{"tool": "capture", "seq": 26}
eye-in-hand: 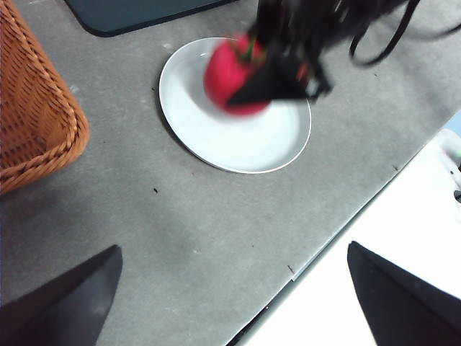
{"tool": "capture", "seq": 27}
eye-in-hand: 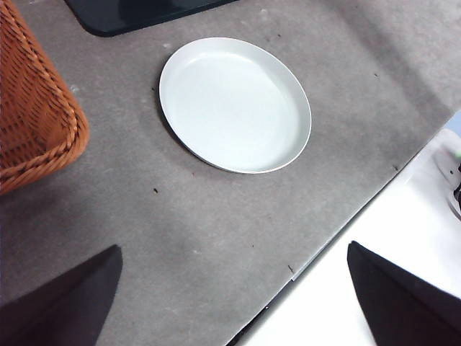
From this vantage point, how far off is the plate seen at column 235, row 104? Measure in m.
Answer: 0.398
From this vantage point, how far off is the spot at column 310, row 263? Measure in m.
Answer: 0.358
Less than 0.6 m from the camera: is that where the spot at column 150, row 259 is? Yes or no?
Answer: yes
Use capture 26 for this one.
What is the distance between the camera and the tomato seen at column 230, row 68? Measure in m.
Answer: 0.323
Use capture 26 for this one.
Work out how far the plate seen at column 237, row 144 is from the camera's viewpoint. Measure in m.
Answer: 0.377
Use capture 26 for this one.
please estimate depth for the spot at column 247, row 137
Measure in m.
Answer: 0.385
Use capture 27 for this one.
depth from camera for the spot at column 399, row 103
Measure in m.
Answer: 0.510
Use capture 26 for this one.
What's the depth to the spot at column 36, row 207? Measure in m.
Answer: 0.284
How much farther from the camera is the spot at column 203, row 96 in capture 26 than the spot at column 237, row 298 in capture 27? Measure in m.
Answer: 0.076
